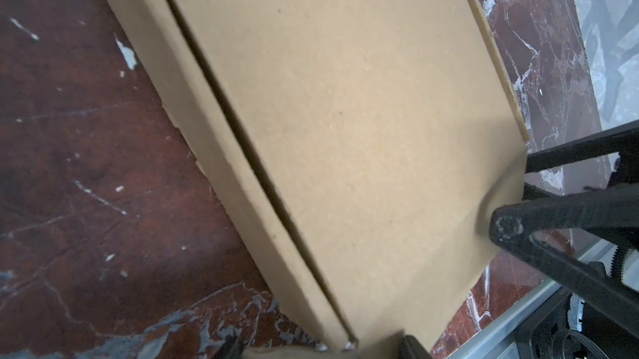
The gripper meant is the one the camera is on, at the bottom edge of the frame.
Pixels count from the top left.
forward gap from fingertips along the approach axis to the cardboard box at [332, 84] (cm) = 3.2
